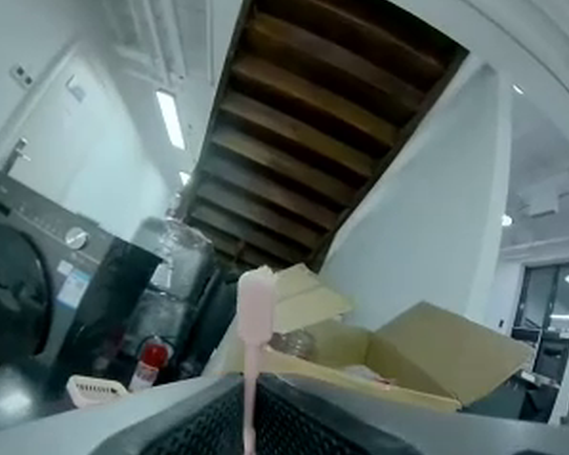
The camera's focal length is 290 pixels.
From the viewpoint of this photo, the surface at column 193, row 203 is 2522 mm away.
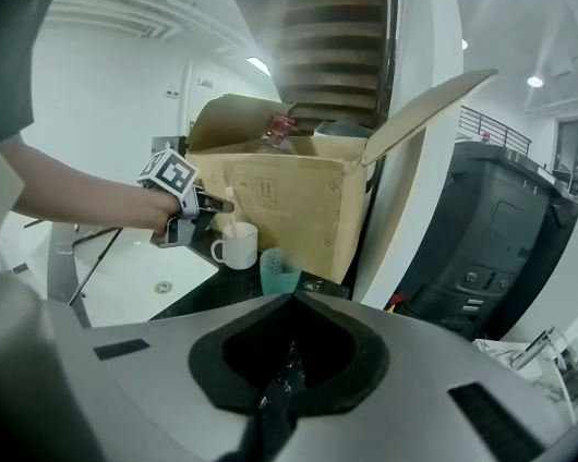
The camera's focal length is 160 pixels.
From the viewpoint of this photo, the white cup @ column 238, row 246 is 351 mm away.
